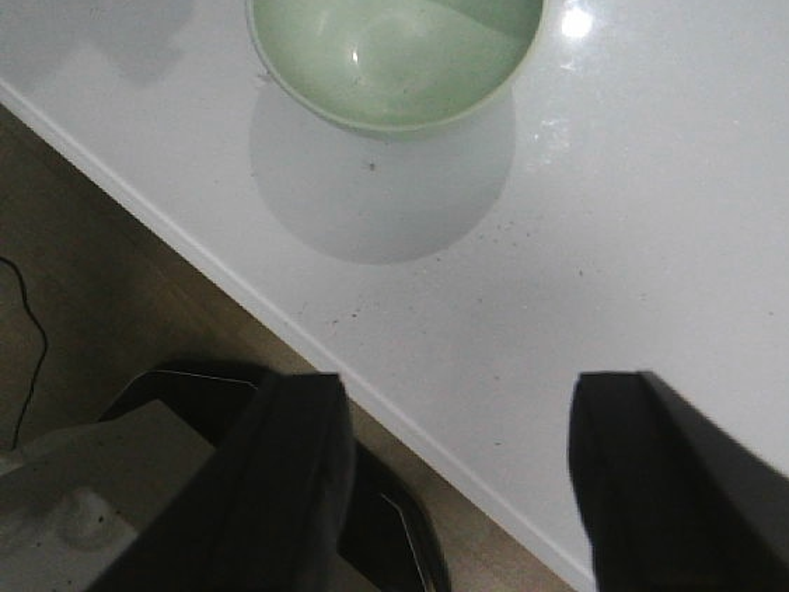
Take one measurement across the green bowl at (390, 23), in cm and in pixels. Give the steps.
Actual size ≈ 12.7 cm
Edge pixels: (250, 25), (538, 25)
Size in pixels = 538 - 250 = 288 px
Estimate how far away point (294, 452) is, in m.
0.09
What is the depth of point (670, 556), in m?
0.08
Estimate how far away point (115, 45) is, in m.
0.38
